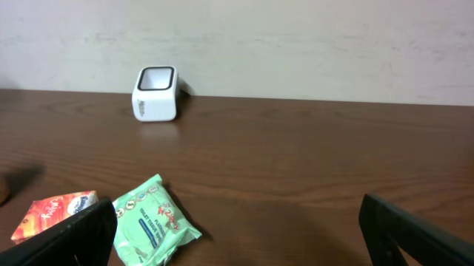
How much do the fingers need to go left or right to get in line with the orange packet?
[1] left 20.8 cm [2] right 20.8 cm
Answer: 1
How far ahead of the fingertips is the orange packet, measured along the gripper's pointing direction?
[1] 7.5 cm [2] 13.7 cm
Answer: 2
